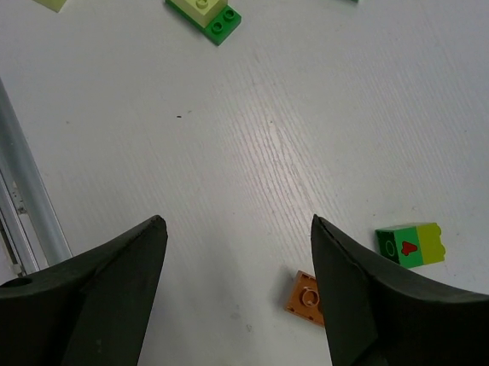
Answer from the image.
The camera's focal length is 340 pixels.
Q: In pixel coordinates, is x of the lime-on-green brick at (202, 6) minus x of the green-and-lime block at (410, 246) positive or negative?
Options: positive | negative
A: negative
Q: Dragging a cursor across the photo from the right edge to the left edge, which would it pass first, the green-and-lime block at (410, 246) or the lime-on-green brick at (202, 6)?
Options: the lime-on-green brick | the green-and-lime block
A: the green-and-lime block
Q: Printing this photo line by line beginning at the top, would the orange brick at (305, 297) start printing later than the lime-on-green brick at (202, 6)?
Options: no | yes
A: yes
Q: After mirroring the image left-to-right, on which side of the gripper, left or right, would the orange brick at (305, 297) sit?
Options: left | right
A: left
